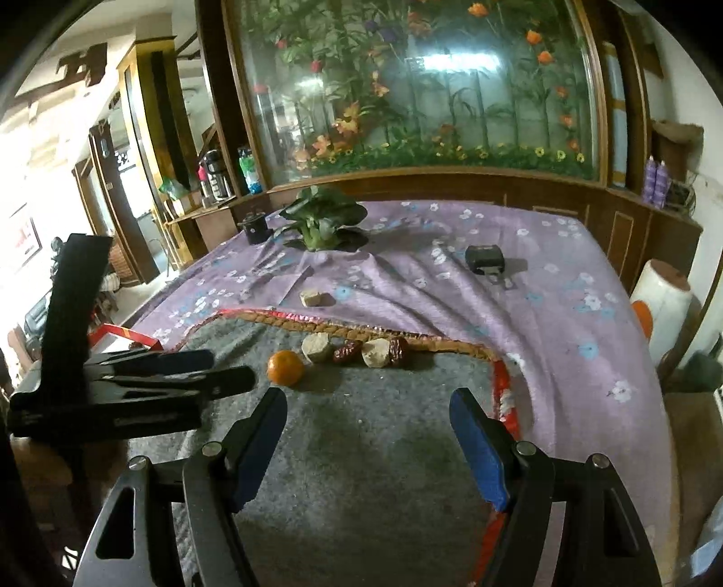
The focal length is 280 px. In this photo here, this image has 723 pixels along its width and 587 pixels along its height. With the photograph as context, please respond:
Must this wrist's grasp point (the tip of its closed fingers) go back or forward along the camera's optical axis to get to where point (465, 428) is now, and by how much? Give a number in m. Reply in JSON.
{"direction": "back", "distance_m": 0.036}

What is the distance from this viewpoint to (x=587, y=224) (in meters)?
0.926

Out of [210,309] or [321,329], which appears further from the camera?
[210,309]

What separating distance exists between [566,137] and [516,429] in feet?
4.394

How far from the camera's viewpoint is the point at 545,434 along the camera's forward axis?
16.1cm

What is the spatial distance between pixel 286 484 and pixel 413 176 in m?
1.260

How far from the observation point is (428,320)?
283 mm

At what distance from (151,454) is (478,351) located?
32.7cm

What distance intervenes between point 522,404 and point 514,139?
125.6 centimetres

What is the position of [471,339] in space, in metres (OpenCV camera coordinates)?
(0.102, 0.018, 0.251)

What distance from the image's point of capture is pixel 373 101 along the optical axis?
0.997 m

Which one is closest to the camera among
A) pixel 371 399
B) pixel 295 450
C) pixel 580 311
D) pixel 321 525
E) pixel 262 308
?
pixel 321 525

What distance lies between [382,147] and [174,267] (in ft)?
6.261

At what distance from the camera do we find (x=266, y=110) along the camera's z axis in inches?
45.60

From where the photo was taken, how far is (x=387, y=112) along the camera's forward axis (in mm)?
1024

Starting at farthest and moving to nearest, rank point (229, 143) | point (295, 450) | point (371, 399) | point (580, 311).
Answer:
point (229, 143)
point (580, 311)
point (371, 399)
point (295, 450)

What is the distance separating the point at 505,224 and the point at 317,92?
122.4 centimetres

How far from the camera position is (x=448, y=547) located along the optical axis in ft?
0.388

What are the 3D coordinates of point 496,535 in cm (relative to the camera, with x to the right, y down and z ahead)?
(8.0, 13.0, 11.6)

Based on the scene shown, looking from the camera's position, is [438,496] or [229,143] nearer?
[438,496]

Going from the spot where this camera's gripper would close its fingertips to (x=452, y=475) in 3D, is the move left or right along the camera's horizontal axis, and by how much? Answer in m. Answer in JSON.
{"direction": "right", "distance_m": 0.057}

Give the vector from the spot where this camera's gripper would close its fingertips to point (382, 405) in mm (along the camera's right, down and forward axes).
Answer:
(13, 30, 85)

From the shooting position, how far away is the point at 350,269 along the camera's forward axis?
1.333ft

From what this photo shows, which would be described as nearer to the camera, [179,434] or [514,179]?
[179,434]

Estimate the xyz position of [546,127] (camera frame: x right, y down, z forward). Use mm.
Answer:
(805, -855, 807)

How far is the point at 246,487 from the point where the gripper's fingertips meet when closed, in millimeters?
74

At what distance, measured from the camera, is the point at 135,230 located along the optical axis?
8.581 feet
